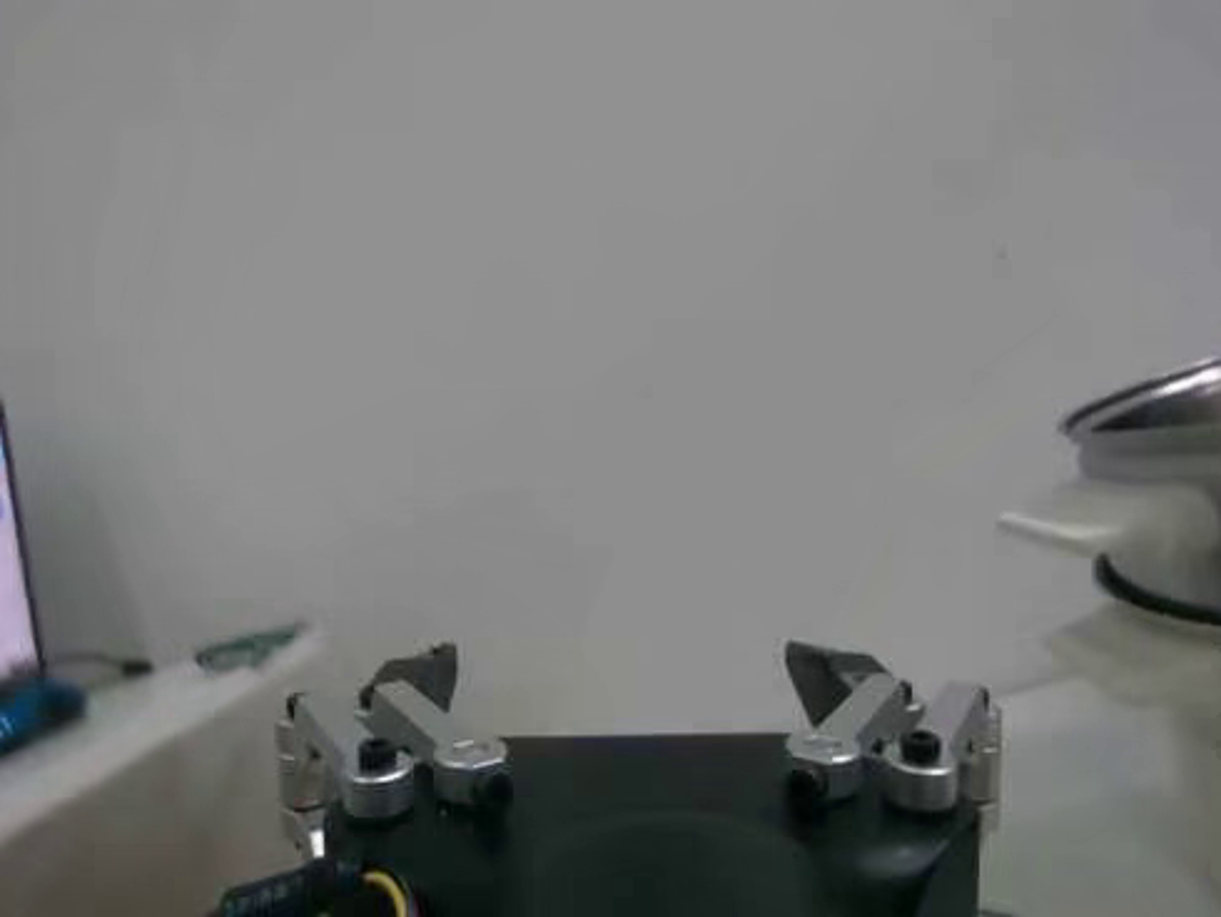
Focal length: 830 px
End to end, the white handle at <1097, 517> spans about 8.4 cm.
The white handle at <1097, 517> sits 30.3 cm from the camera.
